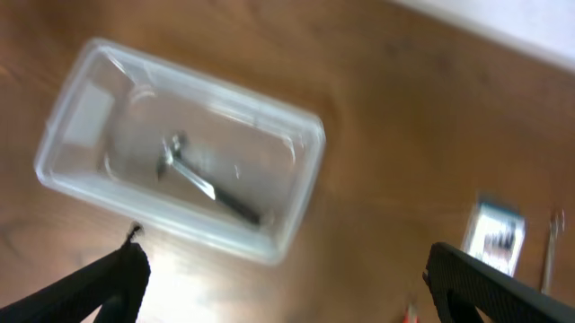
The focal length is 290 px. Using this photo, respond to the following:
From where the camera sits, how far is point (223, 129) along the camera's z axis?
0.46 m

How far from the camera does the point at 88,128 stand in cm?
39.3

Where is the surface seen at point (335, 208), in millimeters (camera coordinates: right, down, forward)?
(81, 77, 464)

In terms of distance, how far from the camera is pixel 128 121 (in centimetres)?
45.3

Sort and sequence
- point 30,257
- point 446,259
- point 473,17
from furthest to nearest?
point 473,17 > point 30,257 > point 446,259

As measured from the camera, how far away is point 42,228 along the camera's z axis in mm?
430

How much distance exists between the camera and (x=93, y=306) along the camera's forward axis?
0.236 ft

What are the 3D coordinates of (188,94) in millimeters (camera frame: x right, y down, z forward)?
(-153, -104, 461)

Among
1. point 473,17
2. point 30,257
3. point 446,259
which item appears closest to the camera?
point 446,259

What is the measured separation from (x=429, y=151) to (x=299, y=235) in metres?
0.26

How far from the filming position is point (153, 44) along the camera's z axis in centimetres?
46.6

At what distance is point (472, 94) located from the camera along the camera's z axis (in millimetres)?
499

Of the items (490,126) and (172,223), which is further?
(490,126)

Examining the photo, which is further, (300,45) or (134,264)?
(300,45)

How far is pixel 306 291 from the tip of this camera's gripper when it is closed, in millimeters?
394

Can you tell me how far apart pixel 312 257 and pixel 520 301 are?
412mm

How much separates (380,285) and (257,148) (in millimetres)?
292

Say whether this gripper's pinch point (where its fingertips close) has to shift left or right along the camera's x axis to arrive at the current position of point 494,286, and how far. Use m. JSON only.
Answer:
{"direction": "right", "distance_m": 0.049}

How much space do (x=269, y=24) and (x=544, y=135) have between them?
1.680 feet

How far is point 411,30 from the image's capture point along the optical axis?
501 millimetres

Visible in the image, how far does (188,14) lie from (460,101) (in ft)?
1.57

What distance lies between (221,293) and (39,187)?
1.041ft

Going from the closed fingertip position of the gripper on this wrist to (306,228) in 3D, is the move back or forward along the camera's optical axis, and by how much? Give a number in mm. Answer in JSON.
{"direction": "forward", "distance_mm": 364}

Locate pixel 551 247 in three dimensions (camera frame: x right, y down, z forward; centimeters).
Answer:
(44.5, 14.6, 48.3)

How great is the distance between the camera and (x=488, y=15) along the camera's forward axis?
46.5cm

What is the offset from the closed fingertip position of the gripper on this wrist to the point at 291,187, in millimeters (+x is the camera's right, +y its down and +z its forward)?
(11, 9, 368)

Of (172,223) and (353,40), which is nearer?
(172,223)
